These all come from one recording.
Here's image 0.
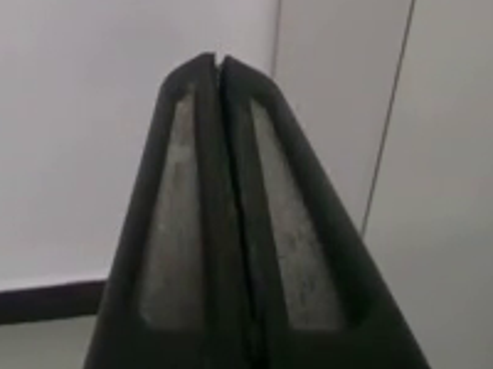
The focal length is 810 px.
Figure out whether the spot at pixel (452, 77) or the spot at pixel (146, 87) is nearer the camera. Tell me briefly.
Should be the spot at pixel (452, 77).

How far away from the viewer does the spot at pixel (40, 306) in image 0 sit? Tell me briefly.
I'd estimate 124.0 centimetres.

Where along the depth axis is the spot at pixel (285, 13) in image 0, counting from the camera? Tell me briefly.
Roughly 91.3 centimetres.

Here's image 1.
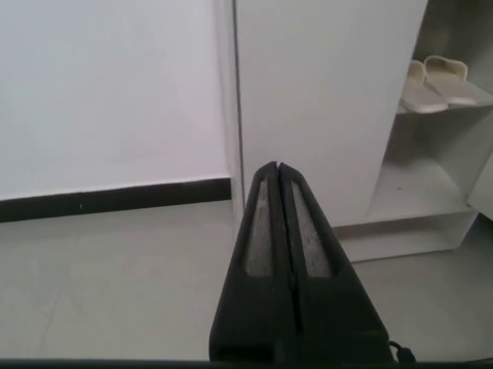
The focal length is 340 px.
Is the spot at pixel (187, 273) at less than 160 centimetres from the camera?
yes

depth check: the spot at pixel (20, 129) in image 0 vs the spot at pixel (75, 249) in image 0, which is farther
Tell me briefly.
The spot at pixel (75, 249) in image 0, by depth.

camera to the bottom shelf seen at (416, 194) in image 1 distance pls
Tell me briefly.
About 81.9 centimetres from the camera.

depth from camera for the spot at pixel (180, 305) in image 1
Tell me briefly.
Close to 79.4 centimetres.

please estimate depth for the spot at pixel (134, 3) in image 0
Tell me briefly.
It's roughly 90.8 centimetres from the lens.

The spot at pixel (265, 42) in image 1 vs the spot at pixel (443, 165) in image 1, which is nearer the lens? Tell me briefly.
The spot at pixel (265, 42) in image 1 is closer to the camera.

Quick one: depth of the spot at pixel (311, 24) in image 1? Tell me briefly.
The camera is 47.1 centimetres from the spot at pixel (311, 24) in image 1.

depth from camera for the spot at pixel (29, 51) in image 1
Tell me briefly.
About 73.2 centimetres.

